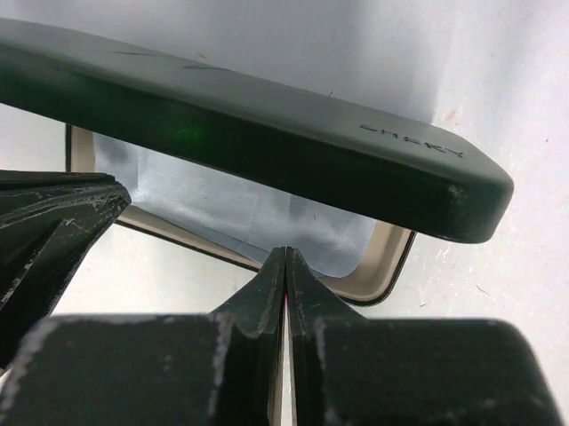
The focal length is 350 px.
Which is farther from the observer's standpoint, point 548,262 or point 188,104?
point 548,262

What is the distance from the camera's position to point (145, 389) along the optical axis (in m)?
0.031

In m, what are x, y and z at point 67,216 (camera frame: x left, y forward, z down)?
(0.084, 0.131, 0.001)

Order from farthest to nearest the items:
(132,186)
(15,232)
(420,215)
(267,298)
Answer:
(132,186) > (15,232) > (267,298) > (420,215)

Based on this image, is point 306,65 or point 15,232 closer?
point 15,232

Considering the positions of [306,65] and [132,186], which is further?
[132,186]

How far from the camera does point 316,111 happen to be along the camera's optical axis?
0.307 feet

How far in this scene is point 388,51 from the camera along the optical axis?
0.134 metres

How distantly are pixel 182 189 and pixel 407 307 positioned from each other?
0.406 feet

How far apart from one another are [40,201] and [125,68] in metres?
0.065

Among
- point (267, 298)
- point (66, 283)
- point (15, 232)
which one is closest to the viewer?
point (267, 298)

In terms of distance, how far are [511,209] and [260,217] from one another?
109 millimetres

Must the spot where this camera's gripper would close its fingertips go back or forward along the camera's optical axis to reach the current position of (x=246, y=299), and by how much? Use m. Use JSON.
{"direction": "back", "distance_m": 0.060}

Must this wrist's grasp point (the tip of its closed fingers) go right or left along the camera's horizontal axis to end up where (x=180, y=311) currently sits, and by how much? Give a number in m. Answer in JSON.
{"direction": "left", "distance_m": 0.060}

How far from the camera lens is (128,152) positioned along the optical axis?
6.80 inches

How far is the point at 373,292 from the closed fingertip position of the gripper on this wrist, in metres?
0.049

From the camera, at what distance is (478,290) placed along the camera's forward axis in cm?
15.5

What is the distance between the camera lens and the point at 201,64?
0.454 feet

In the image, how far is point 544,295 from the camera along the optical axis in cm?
14.9

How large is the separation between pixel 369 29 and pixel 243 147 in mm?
92

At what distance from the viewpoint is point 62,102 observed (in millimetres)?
79

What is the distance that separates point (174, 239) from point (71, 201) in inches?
2.42

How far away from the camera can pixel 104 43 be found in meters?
0.115

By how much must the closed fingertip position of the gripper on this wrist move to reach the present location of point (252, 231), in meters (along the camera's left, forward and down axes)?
(0.016, 0.021, -0.009)

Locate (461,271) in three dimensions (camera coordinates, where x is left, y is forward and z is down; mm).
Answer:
(-77, 154, 25)

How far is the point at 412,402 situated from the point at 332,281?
14.1cm

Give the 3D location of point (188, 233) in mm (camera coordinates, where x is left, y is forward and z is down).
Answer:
(52, 179, 10)
